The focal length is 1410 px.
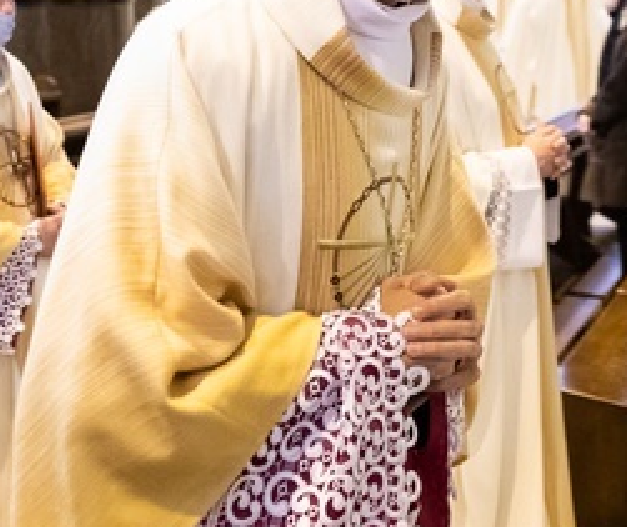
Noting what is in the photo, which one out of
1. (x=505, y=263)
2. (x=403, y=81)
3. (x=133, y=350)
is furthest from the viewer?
(x=505, y=263)

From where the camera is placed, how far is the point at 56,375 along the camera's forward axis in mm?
1720

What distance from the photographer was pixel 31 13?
694 centimetres

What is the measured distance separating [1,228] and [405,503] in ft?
5.35

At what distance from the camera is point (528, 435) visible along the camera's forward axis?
137 inches

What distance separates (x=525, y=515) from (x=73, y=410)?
1953 millimetres

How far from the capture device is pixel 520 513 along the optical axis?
3.43 m

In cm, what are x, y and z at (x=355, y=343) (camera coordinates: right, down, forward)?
(5, 10, 175)

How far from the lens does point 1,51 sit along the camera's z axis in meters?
3.47

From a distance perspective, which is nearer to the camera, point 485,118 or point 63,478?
point 63,478

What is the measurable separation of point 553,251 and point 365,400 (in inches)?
247

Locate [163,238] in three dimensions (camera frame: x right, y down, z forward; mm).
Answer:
(-180, -30, 1686)

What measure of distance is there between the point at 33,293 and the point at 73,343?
161 centimetres

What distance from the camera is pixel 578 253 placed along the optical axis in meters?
7.64

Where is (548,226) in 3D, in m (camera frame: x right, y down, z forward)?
(0.68, -0.11, 4.10)

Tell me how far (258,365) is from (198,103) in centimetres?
33

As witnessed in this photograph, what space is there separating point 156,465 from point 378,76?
574 millimetres

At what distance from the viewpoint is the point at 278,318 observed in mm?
1764

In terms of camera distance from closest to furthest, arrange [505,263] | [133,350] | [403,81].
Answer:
[133,350]
[403,81]
[505,263]

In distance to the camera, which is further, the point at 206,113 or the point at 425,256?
the point at 425,256

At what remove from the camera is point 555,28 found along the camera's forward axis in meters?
12.6

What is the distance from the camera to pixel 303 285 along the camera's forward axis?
73.6 inches
